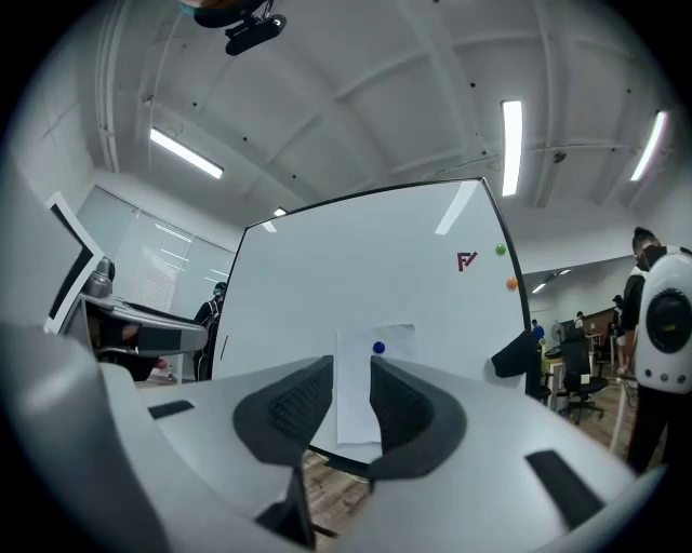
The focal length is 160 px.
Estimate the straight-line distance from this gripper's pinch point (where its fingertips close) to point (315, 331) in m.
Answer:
0.42

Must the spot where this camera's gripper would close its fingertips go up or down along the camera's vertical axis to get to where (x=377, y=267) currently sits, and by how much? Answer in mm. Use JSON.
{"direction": "up", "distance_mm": 79}

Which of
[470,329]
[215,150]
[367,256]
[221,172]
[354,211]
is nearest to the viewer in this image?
[470,329]

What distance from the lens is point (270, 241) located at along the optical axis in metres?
0.76

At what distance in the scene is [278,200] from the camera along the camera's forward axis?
132.52 inches

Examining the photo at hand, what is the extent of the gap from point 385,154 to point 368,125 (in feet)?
1.94

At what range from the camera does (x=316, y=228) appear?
660 mm

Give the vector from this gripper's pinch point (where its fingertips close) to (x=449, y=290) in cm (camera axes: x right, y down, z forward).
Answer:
(27.4, -1.5, 28.4)

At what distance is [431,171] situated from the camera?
8.128 ft

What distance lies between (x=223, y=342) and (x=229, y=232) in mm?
3385

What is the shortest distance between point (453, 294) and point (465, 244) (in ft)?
0.52

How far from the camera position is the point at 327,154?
2473mm

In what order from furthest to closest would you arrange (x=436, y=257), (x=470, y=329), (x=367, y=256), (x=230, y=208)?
(x=230, y=208), (x=367, y=256), (x=436, y=257), (x=470, y=329)

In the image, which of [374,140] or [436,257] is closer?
[436,257]

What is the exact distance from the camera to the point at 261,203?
11.309ft

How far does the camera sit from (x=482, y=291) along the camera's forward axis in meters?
0.35

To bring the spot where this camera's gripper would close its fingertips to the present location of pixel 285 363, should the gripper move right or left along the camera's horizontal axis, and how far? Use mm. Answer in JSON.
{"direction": "left", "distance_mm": 201}

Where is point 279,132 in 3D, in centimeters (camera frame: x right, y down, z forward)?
(-111.6, -233.9, 203.0)

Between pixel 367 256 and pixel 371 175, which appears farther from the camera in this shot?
pixel 371 175

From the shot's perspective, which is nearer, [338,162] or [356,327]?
[356,327]

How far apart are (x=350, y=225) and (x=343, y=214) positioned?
0.07 metres

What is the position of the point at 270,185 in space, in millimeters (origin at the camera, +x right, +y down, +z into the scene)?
(-1601, -1880, 2947)

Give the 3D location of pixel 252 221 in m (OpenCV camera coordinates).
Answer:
(-2.364, -1.333, 3.594)

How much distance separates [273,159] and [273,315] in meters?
3.27

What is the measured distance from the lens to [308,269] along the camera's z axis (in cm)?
59.4

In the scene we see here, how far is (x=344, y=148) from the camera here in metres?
2.34

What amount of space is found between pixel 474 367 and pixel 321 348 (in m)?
0.41
